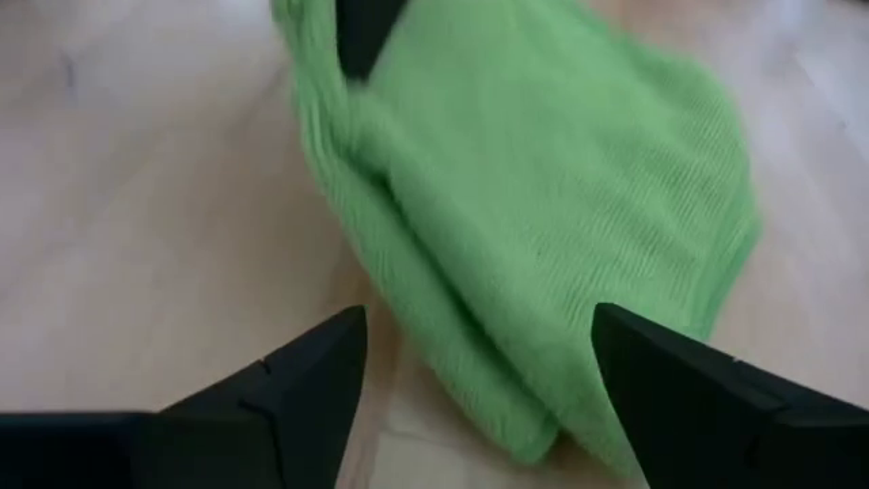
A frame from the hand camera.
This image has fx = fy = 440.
the green towel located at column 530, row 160 offset above or below gripper aim (wrist camera) = up: 1.1 inches
end effector lateral offset to the green towel = right: 1.0 inches
the green towel forward distance from tips along the gripper's axis = 2.7 inches
